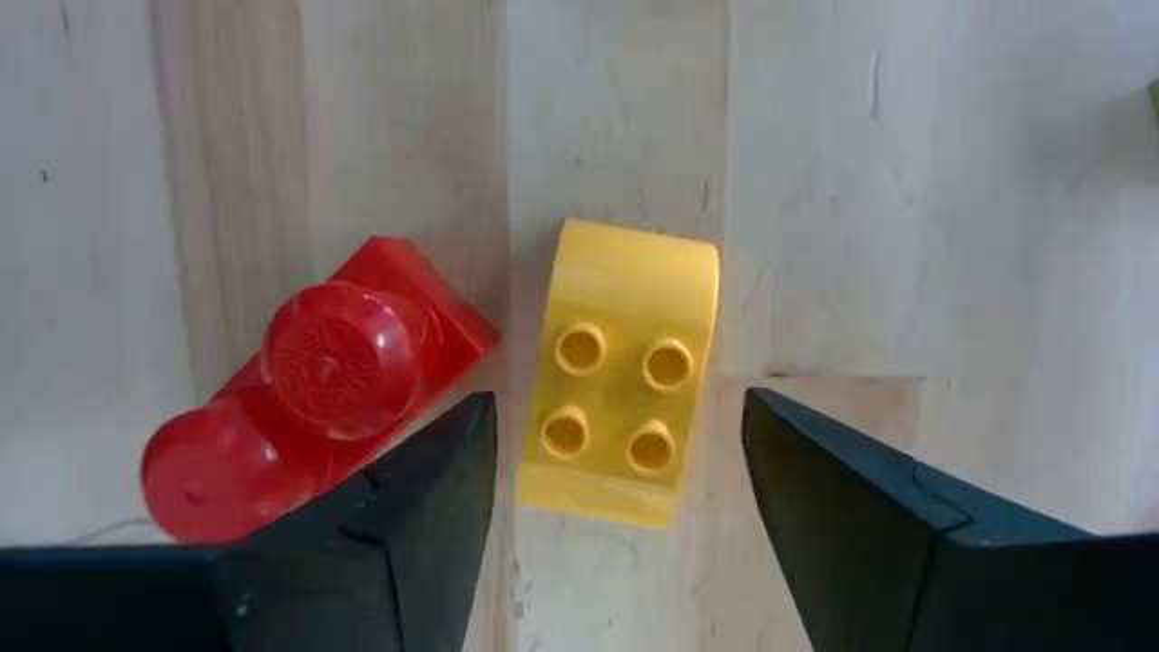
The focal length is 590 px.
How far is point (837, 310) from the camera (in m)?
0.13
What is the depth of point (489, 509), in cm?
9.7
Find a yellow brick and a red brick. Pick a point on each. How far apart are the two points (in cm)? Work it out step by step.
Yellow brick: pixel (618, 370), depth ≈ 11.0 cm
Red brick: pixel (297, 392), depth ≈ 9.6 cm
Gap in the image plane ≈ 5.3 cm
Depth gap = 11.0 − 9.6 = 1.4 cm
Distance = √(gap in the image plane² + depth gap²) = √(5.3² + 1.4²) = 5.5 cm
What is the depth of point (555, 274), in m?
0.11
